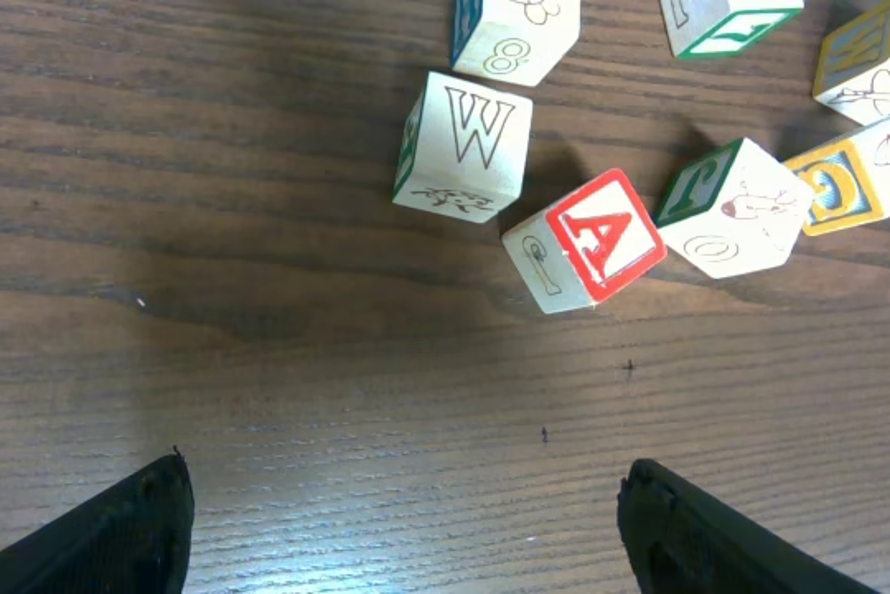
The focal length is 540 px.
The gap from the gripper tips to the umbrella block @ (867, 170) is around 19 centimeters.
The gap from the gripper tips to the bee block @ (515, 35) is around 13 centimeters.
The gap from the gripper tips to the ball block @ (735, 207) is around 14 centimeters.
